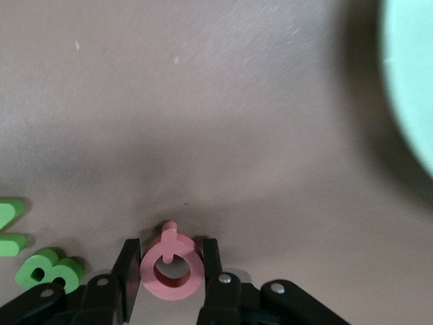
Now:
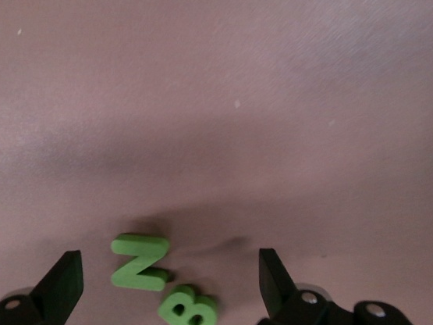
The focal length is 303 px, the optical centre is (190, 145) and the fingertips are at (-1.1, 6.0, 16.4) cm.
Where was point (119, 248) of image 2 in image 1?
out of view
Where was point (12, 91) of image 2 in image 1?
out of view
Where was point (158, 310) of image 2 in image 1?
[16, 277]
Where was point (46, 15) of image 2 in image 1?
out of view
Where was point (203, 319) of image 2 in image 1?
[64, 281]
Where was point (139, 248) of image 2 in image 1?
out of view
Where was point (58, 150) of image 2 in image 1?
out of view
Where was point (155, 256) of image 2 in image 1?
[4, 218]
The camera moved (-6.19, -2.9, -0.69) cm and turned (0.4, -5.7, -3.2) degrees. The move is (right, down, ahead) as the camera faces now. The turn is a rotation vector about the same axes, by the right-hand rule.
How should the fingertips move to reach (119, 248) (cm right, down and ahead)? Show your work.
Same point in image 1: out of view, so can't triangulate
Depth by eye ≈ 17.1 cm
Right of the camera = (x - centre x) * depth / focal length = (119 - 190) * 17.1 / 303 = -4.0 cm
Down from the camera = (y - centre y) * depth / focal length = (248 - 145) * 17.1 / 303 = 5.8 cm
Offset = (right, down, depth) - fingertips = (-4.0, 5.8, 17.1) - (-1.1, 6.0, 16.4) = (-2.9, -0.2, 0.7) cm
Between the fingers? maybe
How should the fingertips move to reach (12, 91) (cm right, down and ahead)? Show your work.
Same point in image 1: out of view, so can't triangulate
Depth by eye ≈ 17.2 cm
Right of the camera = (x - centre x) * depth / focal length = (12 - 190) * 17.2 / 303 = -10.1 cm
Down from the camera = (y - centre y) * depth / focal length = (91 - 145) * 17.2 / 303 = -3.1 cm
Offset = (right, down, depth) - fingertips = (-10.1, -3.1, 17.2) - (-1.1, 6.0, 16.4) = (-9.0, -9.1, 0.8) cm
Between the fingers? no
